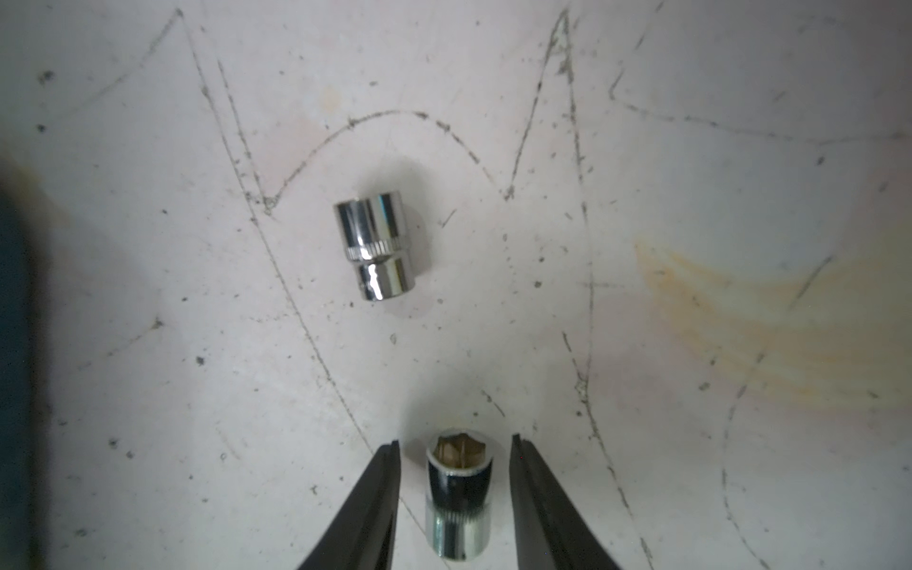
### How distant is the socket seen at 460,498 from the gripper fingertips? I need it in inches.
Distance is 0.4 in.

